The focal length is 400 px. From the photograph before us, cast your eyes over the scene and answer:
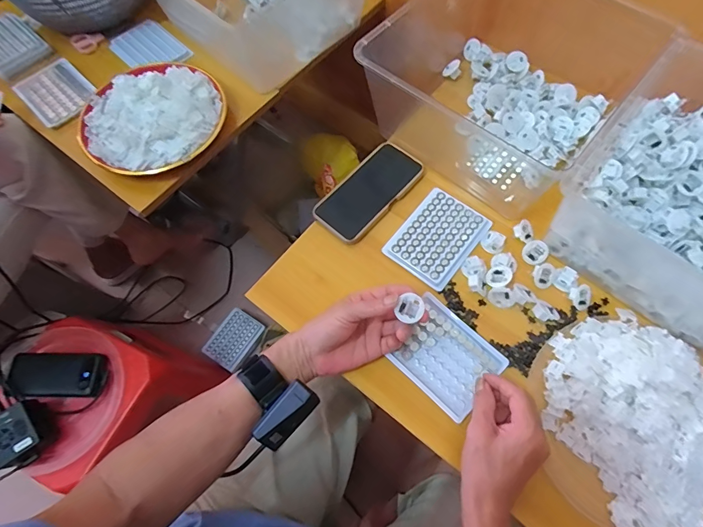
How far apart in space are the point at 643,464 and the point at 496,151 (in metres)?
0.409

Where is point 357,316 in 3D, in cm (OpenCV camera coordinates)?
(0.8, 5.8, 43.5)

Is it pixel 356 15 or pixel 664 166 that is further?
pixel 356 15

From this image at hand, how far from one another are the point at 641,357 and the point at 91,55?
0.876 metres

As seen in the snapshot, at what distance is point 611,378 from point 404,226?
0.299 metres

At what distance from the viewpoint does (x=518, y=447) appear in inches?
14.08

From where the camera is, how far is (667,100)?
1.568 feet

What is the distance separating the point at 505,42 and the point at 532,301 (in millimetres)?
420

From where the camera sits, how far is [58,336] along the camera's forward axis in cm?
69.4

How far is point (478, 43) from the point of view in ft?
2.030

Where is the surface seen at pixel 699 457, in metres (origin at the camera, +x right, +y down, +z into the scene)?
(0.355, 0.197, 0.386)

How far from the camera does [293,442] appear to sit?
0.501 meters

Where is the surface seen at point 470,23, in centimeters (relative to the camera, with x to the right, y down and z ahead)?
(18.9, -37.7, 61.4)

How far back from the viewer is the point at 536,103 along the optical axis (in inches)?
22.67

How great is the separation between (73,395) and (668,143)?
91.2cm

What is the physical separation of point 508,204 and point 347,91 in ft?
2.734

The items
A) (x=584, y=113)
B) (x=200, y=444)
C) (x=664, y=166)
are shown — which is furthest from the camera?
(x=584, y=113)

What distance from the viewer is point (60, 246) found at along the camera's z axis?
1.017 metres

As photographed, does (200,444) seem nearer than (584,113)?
Yes

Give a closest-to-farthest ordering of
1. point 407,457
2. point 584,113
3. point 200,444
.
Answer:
point 200,444
point 584,113
point 407,457

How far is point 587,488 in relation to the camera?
0.407 meters

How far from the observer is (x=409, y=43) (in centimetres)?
65.9

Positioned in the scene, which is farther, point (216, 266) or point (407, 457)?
point (216, 266)
